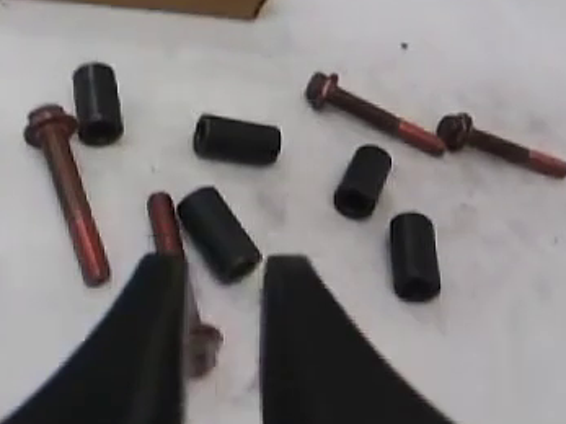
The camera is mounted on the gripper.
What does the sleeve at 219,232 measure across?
around 1.8 cm
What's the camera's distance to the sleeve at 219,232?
around 28.5 cm
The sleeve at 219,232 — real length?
around 3.6 cm
